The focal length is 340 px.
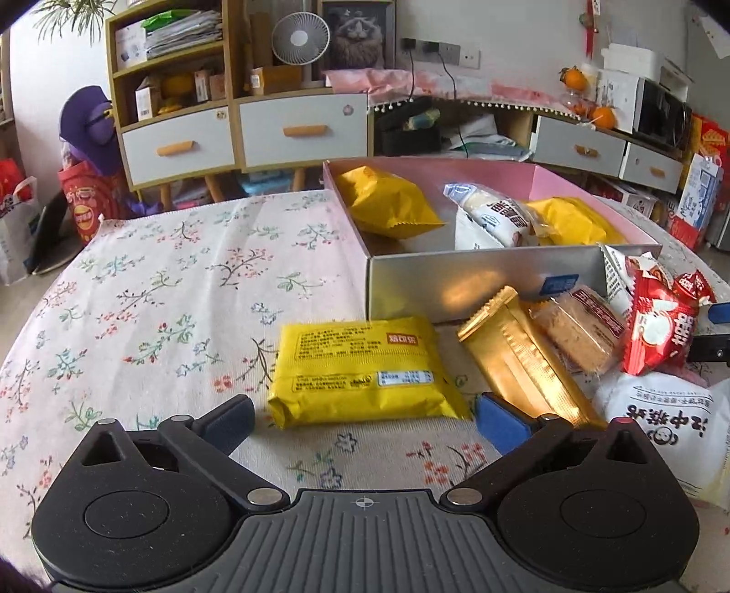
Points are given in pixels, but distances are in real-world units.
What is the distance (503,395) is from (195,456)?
5.10 inches

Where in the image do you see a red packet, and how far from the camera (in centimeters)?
(657,333), 10.7 centimeters

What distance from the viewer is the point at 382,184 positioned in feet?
0.752

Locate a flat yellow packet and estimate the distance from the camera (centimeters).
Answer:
[361,370], 14.2 centimeters

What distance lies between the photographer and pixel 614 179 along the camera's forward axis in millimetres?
1118

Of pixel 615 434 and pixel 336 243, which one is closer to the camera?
pixel 615 434

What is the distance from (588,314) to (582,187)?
1.640 meters

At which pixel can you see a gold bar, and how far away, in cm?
[520, 361], 14.6 cm

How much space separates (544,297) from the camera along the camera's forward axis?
193mm

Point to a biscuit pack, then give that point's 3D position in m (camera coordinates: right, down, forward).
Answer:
[575, 329], at (0.099, 0.006, 0.139)

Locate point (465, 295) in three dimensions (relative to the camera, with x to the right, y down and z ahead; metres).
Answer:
(0.054, -0.011, 0.180)

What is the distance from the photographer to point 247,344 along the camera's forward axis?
0.185m

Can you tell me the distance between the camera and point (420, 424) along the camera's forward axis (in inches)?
5.73

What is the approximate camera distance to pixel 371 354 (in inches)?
5.82

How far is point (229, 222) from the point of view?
30.6 cm

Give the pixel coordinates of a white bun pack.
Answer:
[671,424]

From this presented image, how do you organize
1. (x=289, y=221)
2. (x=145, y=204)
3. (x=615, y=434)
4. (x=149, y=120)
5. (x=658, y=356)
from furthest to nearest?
(x=145, y=204) > (x=149, y=120) > (x=289, y=221) > (x=658, y=356) > (x=615, y=434)

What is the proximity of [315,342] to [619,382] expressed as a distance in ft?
0.466

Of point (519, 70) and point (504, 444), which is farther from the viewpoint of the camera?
point (519, 70)

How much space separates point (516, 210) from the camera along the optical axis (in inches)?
7.85

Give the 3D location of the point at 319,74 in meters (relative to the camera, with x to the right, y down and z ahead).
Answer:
(-0.152, -0.787, 0.905)

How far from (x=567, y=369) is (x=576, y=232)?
0.491 feet
